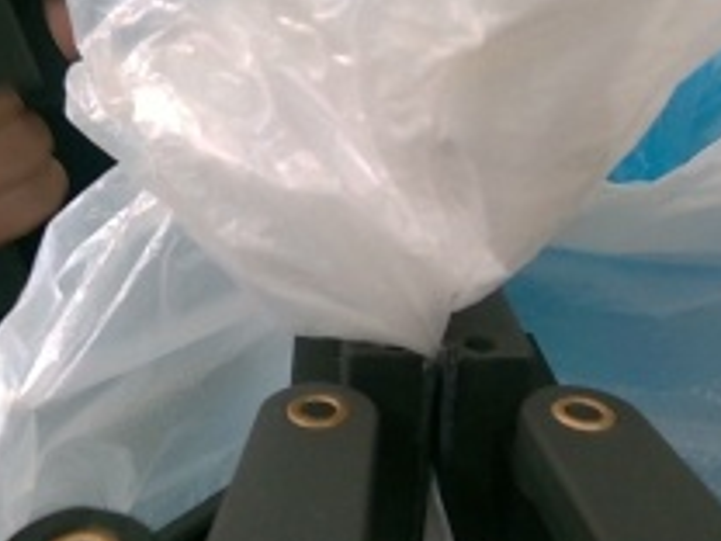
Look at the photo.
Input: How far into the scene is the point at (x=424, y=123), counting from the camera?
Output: roughly 3.7 inches
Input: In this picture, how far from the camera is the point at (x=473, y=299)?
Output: roughly 3.6 inches
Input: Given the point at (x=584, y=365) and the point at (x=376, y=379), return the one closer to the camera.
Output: the point at (x=376, y=379)
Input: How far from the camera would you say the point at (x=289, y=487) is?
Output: roughly 2.5 inches
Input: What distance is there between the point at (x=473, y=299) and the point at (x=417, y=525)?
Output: roughly 1.1 inches
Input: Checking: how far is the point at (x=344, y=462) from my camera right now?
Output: roughly 2.6 inches
